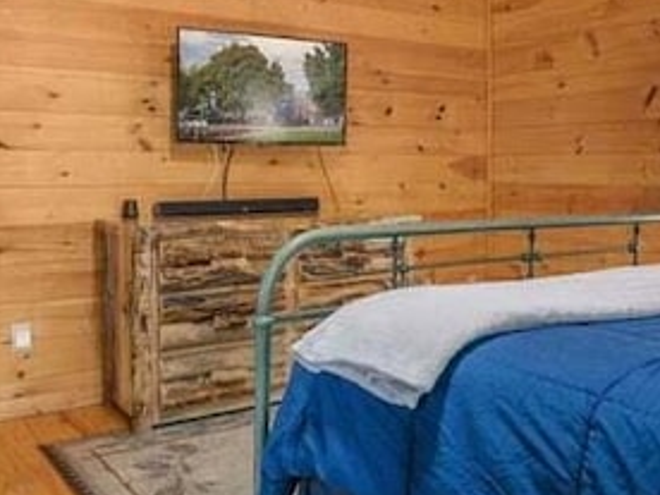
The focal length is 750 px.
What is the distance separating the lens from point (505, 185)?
4606mm

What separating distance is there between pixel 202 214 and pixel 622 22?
2358 mm

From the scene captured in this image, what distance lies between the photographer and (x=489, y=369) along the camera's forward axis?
135cm

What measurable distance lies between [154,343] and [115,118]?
3.54 feet

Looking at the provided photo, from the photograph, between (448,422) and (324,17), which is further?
(324,17)

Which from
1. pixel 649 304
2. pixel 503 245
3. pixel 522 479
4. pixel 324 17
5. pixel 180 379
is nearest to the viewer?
pixel 522 479

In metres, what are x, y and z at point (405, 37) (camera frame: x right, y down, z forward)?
(0.43, -1.23, 4.30)

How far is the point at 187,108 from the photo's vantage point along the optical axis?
139 inches

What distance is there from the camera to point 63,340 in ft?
11.3

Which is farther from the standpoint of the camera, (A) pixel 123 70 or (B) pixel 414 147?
(B) pixel 414 147

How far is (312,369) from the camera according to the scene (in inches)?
64.1

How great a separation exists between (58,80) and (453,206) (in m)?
2.41

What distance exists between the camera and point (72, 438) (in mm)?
3109

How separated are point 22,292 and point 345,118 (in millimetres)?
1867

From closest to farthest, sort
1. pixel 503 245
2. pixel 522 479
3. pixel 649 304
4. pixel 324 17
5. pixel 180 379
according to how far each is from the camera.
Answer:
1. pixel 522 479
2. pixel 649 304
3. pixel 180 379
4. pixel 324 17
5. pixel 503 245

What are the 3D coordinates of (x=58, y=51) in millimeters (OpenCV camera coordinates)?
(-1231, -889, 3268)

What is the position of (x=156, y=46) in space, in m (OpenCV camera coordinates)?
(-0.84, -0.97, 3.51)

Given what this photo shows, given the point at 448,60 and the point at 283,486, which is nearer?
the point at 283,486

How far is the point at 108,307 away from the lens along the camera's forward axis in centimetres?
347

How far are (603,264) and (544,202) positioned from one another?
1.52 ft

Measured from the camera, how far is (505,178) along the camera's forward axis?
460 cm

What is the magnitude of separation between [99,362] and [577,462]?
2.79 meters

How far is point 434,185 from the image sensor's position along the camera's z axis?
14.8 ft
